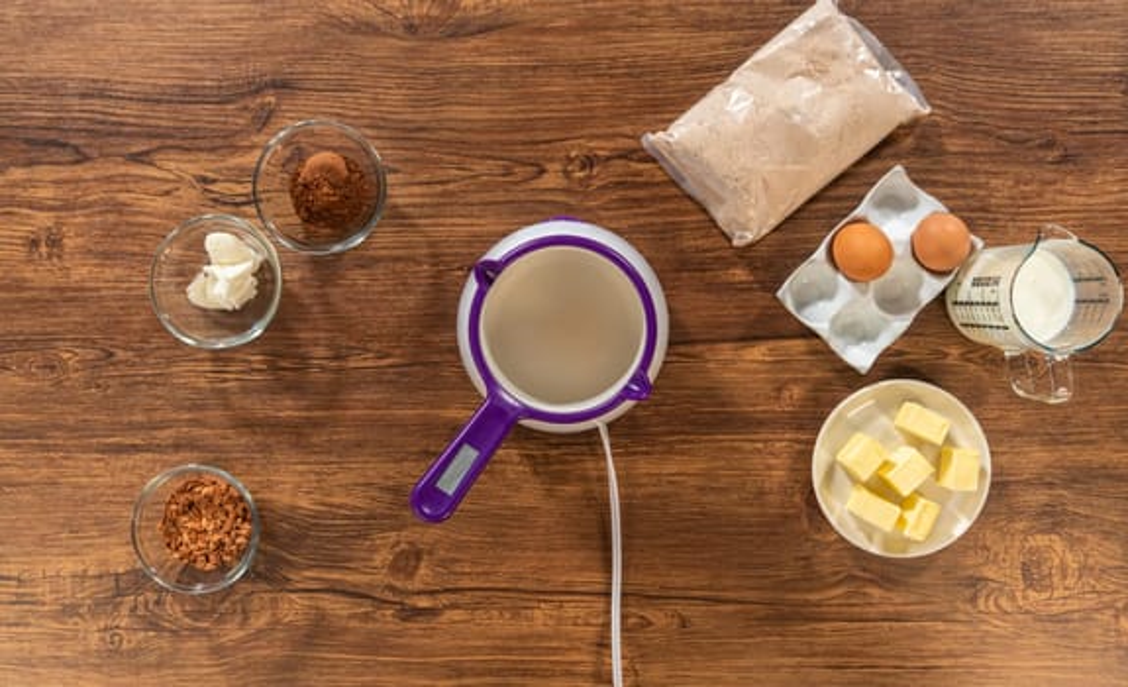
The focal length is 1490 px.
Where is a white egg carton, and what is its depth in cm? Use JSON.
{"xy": [879, 297], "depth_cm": 115.8}
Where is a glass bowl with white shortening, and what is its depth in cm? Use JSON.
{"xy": [216, 281], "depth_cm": 114.3}
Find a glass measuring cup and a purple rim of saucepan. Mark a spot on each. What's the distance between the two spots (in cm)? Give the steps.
Glass measuring cup: pixel (1038, 307), depth ≈ 111.4 cm
Purple rim of saucepan: pixel (624, 385), depth ≈ 104.4 cm
Offset across the image ≈ 31.8 cm
Depth offset = 111.4 - 104.4 = 7.0 cm
Straight-line distance = sqrt(offset across the image^2 + depth offset^2) = sqrt(31.8^2 + 7.0^2) = 32.6 cm
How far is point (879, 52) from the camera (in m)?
1.163
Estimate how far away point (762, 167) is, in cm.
115.7
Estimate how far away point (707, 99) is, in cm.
116.6
